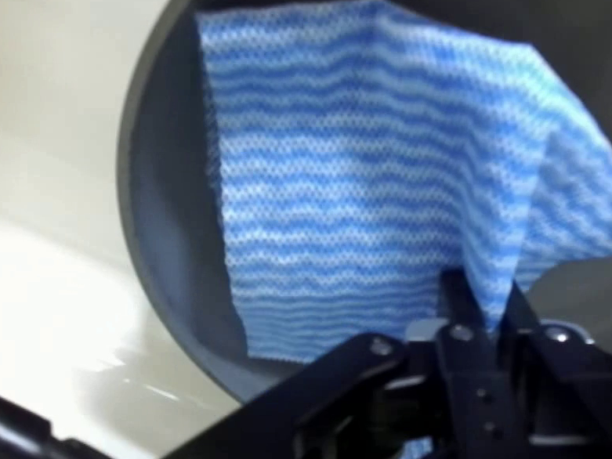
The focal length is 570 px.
How far off is the spot at pixel 357,271 from whoever took this picture?

18.0 cm from the camera.

Can you measure the spot at pixel 256,427 to the spot at pixel 342,193?

Roughly 9.1 cm in a straight line.

If I'm looking through this camera, how far away is the blue cloth at 342,168?

It's 17.0 cm away.

